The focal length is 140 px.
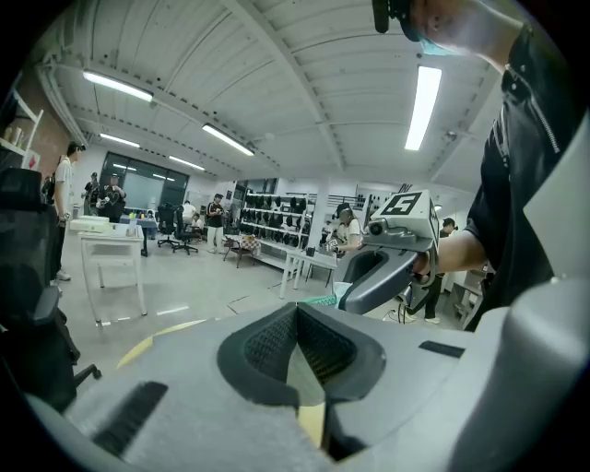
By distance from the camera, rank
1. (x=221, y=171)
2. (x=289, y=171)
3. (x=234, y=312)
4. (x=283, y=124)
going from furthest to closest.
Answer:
(x=221, y=171) > (x=289, y=171) > (x=283, y=124) > (x=234, y=312)

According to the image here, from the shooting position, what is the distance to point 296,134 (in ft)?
8.028

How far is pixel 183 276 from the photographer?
1.999 meters

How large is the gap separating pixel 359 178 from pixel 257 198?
2.821 metres

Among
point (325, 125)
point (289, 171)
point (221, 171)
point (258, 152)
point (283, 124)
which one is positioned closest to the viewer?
point (325, 125)

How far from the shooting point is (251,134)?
2.604m

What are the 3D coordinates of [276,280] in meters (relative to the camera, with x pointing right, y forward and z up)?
(-0.419, 2.911, -0.989)

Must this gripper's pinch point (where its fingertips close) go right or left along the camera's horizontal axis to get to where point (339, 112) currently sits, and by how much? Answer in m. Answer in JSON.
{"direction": "right", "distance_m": 0.668}

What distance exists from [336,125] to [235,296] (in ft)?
10.720

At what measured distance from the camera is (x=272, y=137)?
7.413 feet

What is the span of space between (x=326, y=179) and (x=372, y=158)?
4.195 feet

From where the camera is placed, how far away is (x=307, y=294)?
252.8 cm

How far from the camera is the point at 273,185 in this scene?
526.5 centimetres

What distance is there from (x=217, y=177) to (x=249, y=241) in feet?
12.053

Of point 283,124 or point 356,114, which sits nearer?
point 356,114

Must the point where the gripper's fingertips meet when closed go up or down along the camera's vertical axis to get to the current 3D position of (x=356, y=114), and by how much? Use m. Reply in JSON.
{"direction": "up", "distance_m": 1.893}

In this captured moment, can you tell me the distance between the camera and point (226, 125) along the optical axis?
7.615 ft

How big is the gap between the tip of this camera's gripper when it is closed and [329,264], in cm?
179.3

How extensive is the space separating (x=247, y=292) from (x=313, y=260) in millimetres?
1243

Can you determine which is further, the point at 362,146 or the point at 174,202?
the point at 174,202

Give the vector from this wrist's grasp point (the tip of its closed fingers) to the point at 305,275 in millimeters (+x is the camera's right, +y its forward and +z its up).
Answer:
(254, 3418, -990)

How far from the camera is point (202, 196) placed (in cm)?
483.8

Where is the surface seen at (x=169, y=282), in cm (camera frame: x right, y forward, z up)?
(-194.1, 164.4, -73.2)

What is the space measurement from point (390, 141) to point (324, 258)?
245.1 centimetres

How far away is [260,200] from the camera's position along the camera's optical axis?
384.9cm

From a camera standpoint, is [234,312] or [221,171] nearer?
[234,312]

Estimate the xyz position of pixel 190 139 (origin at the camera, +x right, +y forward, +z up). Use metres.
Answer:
(-2.830, 2.777, 2.577)
